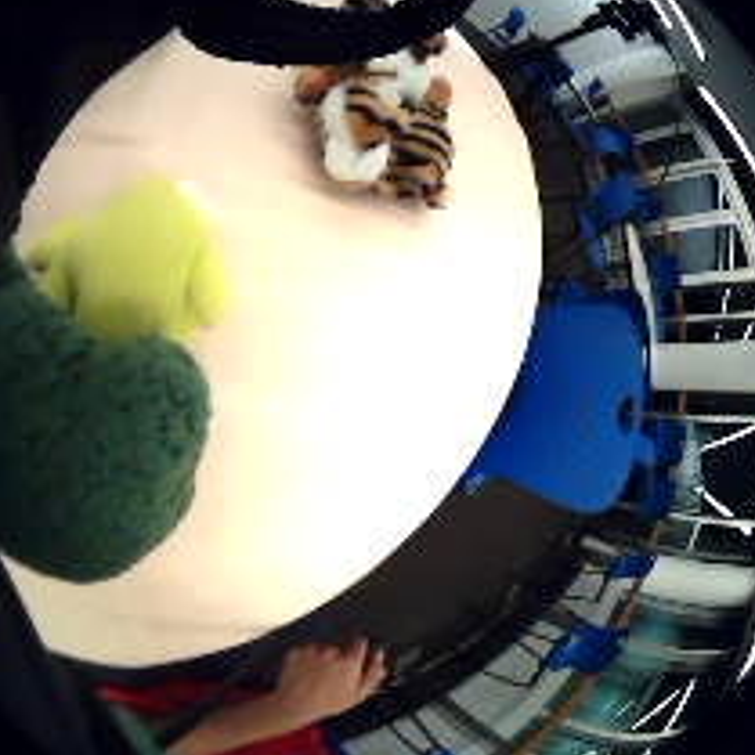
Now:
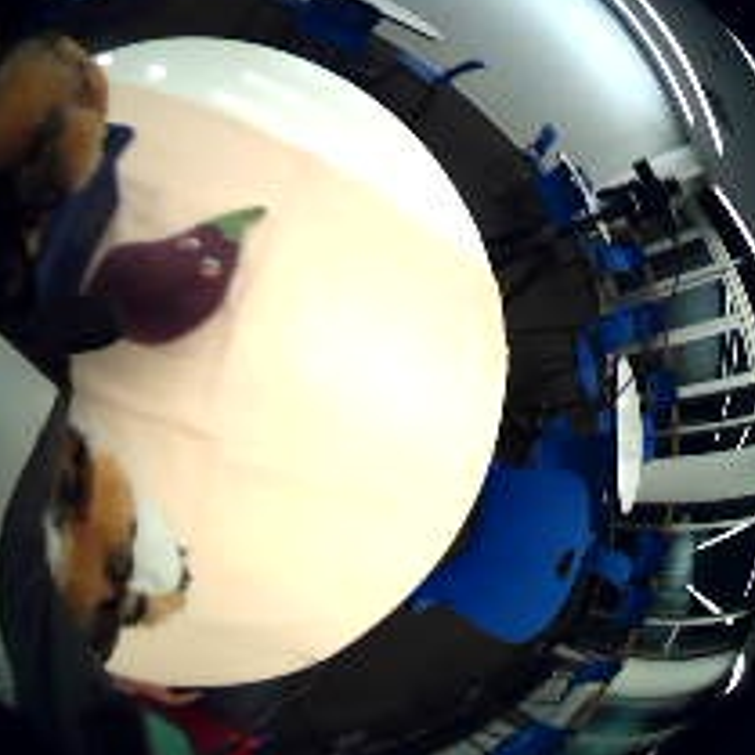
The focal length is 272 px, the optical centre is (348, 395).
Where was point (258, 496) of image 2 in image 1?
[219, 228]
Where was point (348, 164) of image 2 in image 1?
out of view
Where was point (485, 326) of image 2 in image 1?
[498, 109]
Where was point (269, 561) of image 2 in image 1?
[253, 350]
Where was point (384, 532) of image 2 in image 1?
[443, 308]
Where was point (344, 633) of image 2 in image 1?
[411, 496]
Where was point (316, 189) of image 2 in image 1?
out of view
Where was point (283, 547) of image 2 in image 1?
[276, 320]
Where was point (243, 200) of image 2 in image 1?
out of view
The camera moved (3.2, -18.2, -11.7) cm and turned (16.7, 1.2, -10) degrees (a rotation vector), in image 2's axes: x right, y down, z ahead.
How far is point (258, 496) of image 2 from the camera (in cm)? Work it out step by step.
Same point in image 1: (219, 228)
Lens distortion: too large to triangulate
Depth by eye ≈ 28.1 cm
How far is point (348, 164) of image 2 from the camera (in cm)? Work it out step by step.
Same point in image 1: out of view, so can't triangulate
Depth by eye ≈ 36.1 cm
